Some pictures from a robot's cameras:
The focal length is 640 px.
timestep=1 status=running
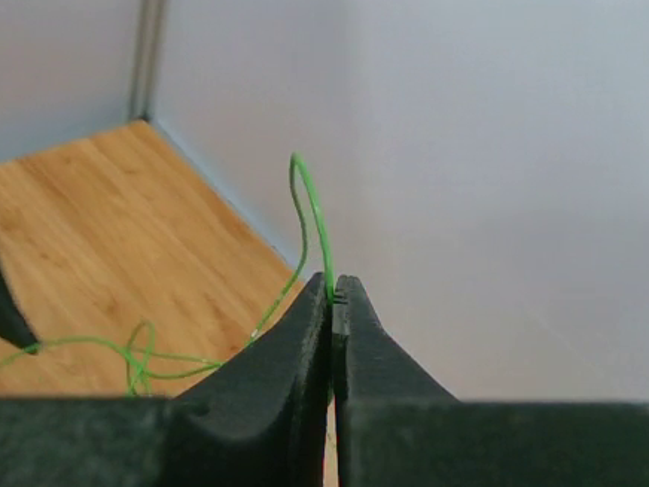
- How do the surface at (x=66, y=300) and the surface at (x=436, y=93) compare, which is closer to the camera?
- The surface at (x=436, y=93).
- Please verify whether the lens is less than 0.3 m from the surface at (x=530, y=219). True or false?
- False.
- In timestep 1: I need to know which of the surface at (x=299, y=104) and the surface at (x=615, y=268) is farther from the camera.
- The surface at (x=299, y=104).
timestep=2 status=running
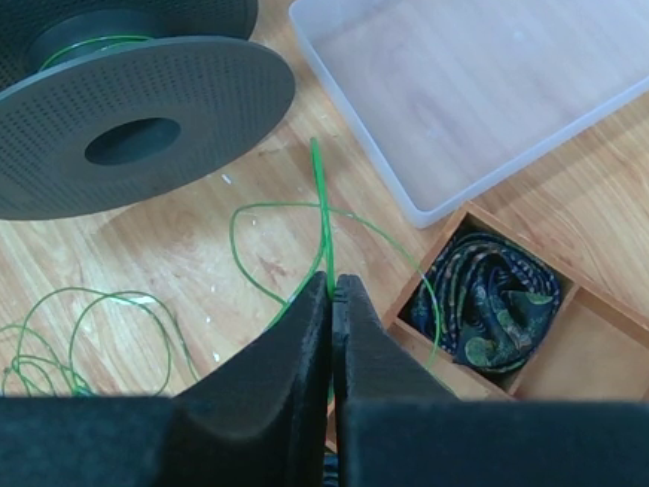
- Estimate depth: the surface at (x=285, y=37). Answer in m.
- Approx. 0.482 m.
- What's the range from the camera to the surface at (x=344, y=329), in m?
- Approx. 0.109 m.
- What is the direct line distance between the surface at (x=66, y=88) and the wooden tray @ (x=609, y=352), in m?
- Approx. 0.366 m.
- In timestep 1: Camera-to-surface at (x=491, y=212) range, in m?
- Approx. 0.687 m.
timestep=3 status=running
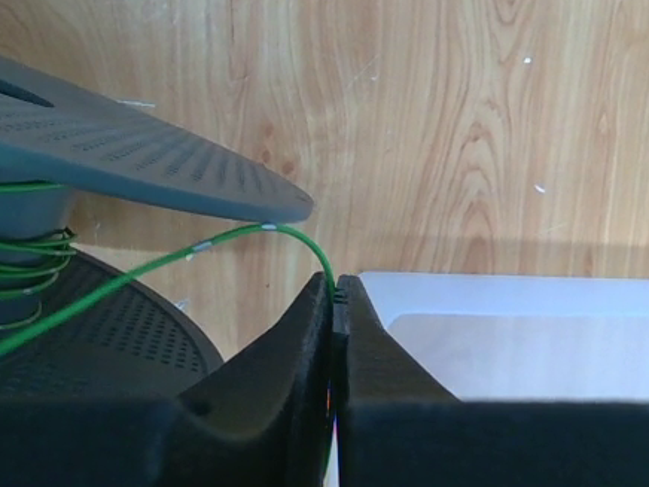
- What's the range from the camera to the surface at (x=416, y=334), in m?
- Approx. 0.323 m.
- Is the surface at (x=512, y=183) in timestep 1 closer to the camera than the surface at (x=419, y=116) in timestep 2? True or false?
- False.
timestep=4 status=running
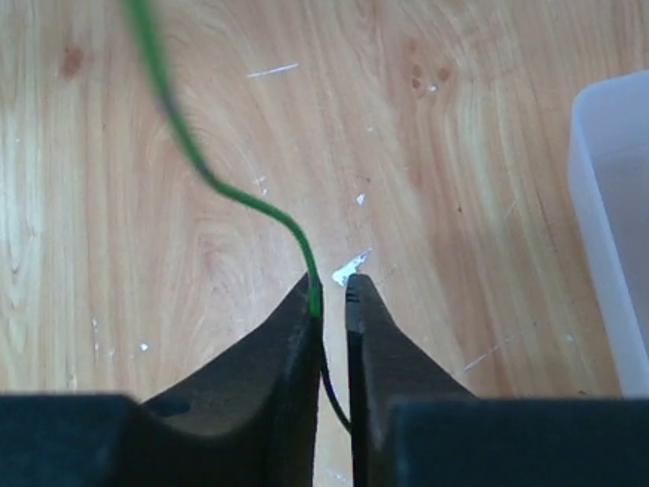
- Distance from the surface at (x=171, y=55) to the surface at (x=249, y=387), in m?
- Approx. 0.235 m.
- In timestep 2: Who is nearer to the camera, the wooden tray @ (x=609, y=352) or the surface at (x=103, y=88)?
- The surface at (x=103, y=88).
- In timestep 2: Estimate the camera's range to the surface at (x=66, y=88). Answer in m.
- Approx. 0.285 m.
